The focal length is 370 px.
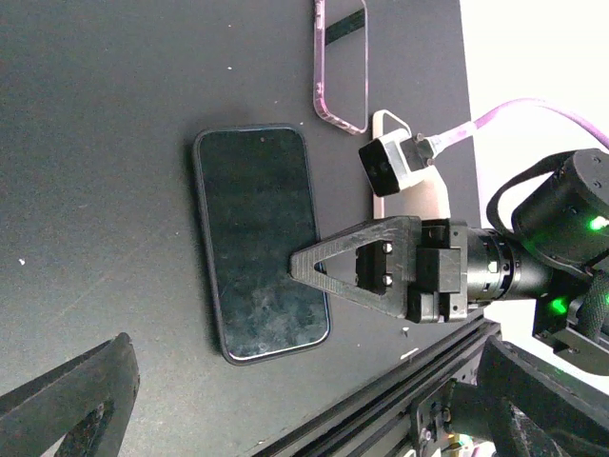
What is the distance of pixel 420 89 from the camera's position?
517mm

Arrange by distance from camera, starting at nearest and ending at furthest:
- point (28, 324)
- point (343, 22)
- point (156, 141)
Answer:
point (28, 324), point (156, 141), point (343, 22)

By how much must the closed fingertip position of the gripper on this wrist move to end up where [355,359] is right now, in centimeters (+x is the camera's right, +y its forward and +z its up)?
(4.6, 25.7, -8.7)

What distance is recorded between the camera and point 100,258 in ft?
0.619

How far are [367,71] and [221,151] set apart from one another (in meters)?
0.239

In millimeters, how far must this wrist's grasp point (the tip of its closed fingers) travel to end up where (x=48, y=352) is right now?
141

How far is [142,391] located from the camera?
7.85 inches

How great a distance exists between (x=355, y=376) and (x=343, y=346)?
3.6cm

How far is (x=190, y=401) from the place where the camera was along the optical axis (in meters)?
0.221

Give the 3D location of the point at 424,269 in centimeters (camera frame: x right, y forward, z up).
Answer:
(7.4, 23.3, -2.4)

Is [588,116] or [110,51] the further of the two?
[588,116]

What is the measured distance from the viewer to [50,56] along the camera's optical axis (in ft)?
0.586

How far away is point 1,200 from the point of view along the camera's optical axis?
0.160m

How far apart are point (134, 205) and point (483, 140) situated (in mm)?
723

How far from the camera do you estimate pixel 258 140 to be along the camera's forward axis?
24.8 centimetres

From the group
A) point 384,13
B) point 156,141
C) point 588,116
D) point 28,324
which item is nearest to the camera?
point 28,324

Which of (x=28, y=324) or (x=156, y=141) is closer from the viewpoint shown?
(x=28, y=324)

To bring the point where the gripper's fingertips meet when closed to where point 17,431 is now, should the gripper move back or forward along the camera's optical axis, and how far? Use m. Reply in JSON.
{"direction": "back", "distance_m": 0.038}

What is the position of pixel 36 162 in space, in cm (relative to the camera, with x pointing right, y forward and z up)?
(-12.4, 17.1, 3.2)

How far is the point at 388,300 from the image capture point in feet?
0.784

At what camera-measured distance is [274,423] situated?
0.269 metres

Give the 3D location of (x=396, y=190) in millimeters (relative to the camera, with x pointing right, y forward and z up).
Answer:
(64, 263, 29)

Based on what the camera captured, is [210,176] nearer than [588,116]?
Yes

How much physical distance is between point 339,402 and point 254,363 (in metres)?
0.130

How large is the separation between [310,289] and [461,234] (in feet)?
0.343

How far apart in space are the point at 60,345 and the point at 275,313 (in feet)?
0.395

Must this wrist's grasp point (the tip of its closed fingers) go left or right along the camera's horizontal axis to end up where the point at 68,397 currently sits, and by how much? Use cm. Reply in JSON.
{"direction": "left", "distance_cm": 4.5}
